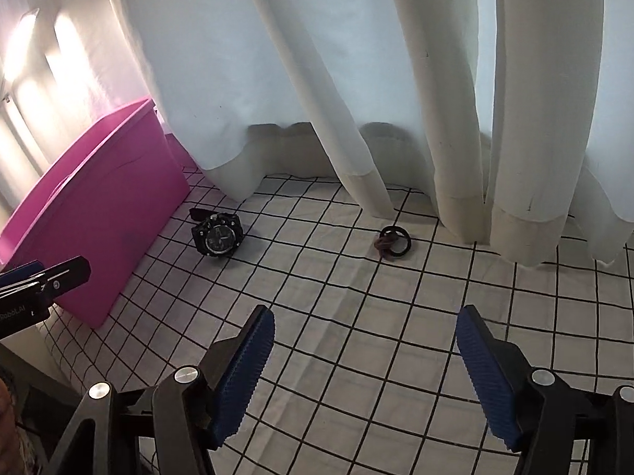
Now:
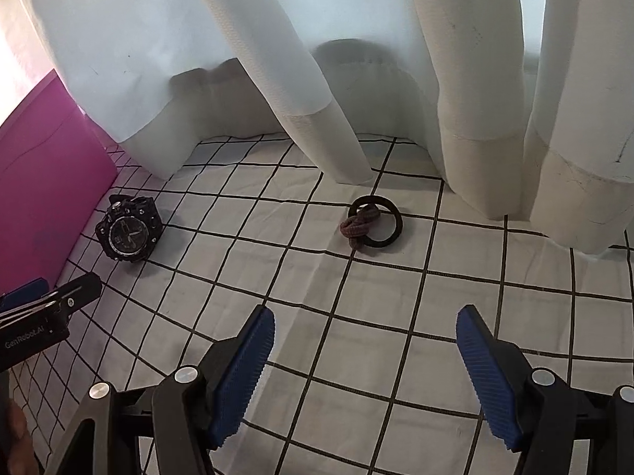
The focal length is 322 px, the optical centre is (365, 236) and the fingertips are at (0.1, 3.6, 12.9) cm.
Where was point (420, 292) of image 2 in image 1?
[419, 283]
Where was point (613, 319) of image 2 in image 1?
[540, 307]
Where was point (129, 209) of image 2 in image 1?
[224, 220]
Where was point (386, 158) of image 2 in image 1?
[404, 202]
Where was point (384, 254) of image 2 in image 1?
[399, 261]
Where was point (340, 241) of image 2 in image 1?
[373, 252]
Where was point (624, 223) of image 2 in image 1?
[550, 247]
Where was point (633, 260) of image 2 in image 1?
[560, 272]
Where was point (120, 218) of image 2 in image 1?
[216, 226]
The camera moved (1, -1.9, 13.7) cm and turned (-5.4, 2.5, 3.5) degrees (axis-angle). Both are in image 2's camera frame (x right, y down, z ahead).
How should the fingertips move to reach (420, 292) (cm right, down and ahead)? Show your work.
Same point in image 1: (419, 283)
Lens distortion: small
Corrected for the turn = (419, 283) rotated by (5.4, -2.5, -3.5) degrees = (406, 249)
Disparity in y = 249 - 292 = -43 px
Pixels from centre = 249 - 236 = 13 px
Depth = (focal length * move down - pixels from centre * move ahead) / disparity = (322 * (-1.9) - 13 * 13.7) / (-43) = (-611.8 - 178.1) / (-43) = -789.9 / (-43) = 18.4 cm
Right of the camera = (x - centre x) * depth / focal length = (420 - 365) * 18.4 / 322 = 3.1 cm
Down from the camera = (y - centre y) * depth / focal length = (292 - 236) * 18.4 / 322 = 3.2 cm
Offset = (right, down, depth) - fingertips = (3.1, 3.2, 18.4) - (0.1, 3.6, 12.9) = (3.0, -0.4, 5.5) cm
Would closing now pinch that exact spot? no
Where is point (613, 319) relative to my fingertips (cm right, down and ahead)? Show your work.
Same point in image 1: (540, 307)
Lens distortion: too large to triangulate
Depth by eye ~ 14.6 cm
Right of the camera ~ 14.9 cm
Down from the camera ~ 5.0 cm
Offset = (right, down, depth) - fingertips = (14.9, 5.0, 14.6) - (0.1, 3.6, 12.9) = (14.8, 1.4, 1.7) cm
Would closing now pinch that exact spot? no
